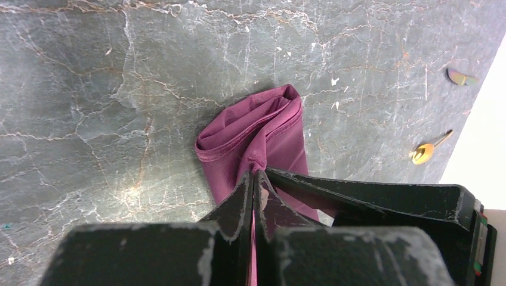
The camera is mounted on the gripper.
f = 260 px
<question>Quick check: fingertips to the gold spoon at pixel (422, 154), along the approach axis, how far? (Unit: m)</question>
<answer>0.194 m</answer>
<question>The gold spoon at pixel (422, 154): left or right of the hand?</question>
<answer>right</answer>
